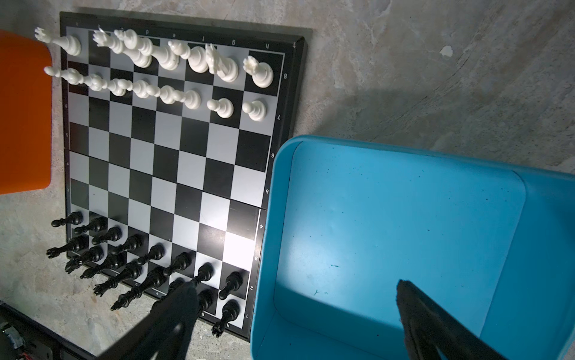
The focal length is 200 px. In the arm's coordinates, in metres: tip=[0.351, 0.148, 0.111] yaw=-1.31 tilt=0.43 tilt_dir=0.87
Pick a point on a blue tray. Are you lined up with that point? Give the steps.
Blue tray: at (404, 202)
Spot straight below the gripper: (320, 221)
Gap right in the picture: about 0.071 m
Gap up in the picture: about 0.020 m
Picture right, in the arm's axes = (cos(yaw), sin(yaw)) = (cos(-1.31), sin(-1.31)) = (0.258, -0.966)
Picture up, in the arm's axes = (-sin(yaw), cos(yaw)) = (0.966, 0.258)
Move = gap right * picture right + gap up * picture up = 0.071 * (0.258, -0.966) + 0.020 * (0.966, 0.258) = (0.038, -0.063) m
Goal = tip + move = (0.351, 0.148) + (0.038, -0.063) = (0.389, 0.085) m
Distance to move = sqrt(0.038^2 + (-0.063)^2) = 0.074 m
Lined up (within 0.02 m)? 0.074 >= 0.02, so no
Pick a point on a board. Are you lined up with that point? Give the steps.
Board: at (193, 168)
Spot straight below the gripper: (320, 221)
Gap right in the picture: about -0.128 m
Gap up in the picture: about 0.045 m
Picture right, in the arm's axes = (cos(yaw), sin(yaw)) = (cos(-1.31), sin(-1.31)) = (0.258, -0.966)
Picture up, in the arm's axes = (-sin(yaw), cos(yaw)) = (0.966, 0.258)
Move = gap right * picture right + gap up * picture up = -0.128 * (0.258, -0.966) + 0.045 * (0.966, 0.258) = (0.010, 0.135) m
Goal = tip + move = (0.351, 0.148) + (0.010, 0.135) = (0.361, 0.283) m
Distance to move = sqrt(0.010^2 + 0.135^2) = 0.135 m
Lined up (within 0.02 m)? 0.135 >= 0.02, so no
